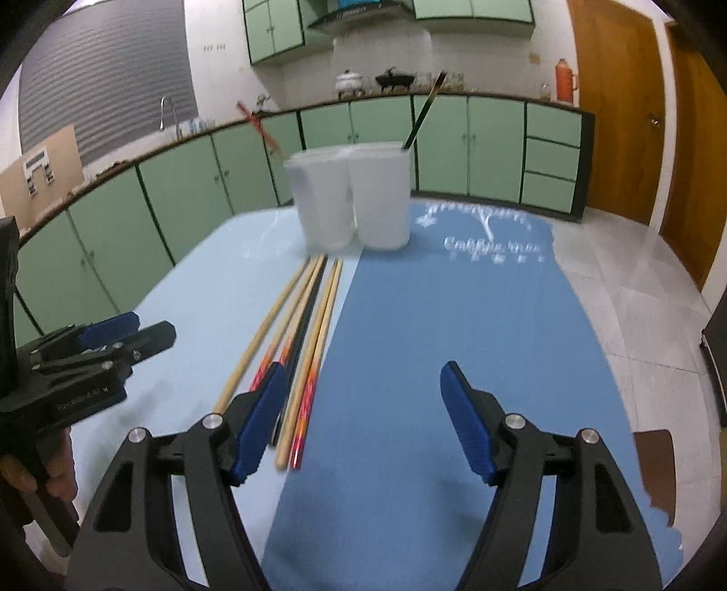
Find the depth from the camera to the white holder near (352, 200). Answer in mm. It's 323 mm away.
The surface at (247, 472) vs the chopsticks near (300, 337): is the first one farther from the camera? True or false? false
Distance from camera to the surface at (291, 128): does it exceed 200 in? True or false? false
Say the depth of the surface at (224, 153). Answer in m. Depth: 1.358 m.
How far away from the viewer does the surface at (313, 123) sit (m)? I'd say 1.845 m.
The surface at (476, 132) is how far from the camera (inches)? Somewhere near 55.8 in.
